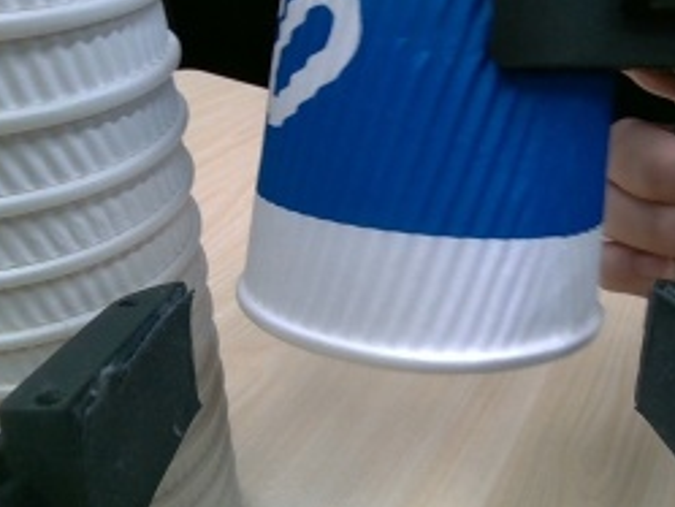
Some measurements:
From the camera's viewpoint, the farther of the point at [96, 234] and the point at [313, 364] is the point at [313, 364].
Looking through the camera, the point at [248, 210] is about 42.5 cm away.
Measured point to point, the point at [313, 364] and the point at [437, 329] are 21.1 cm apart.
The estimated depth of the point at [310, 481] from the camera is 24.6 cm.
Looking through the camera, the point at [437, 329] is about 9.7 cm away.
